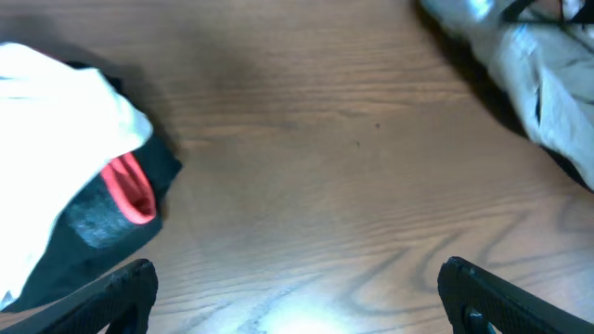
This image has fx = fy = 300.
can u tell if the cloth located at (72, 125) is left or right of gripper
Left, judging by the image.
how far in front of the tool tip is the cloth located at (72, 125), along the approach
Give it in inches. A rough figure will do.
6 in forward.
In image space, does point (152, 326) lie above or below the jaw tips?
In the picture, point (152, 326) is below the jaw tips.
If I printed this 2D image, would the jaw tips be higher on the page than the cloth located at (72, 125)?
No.
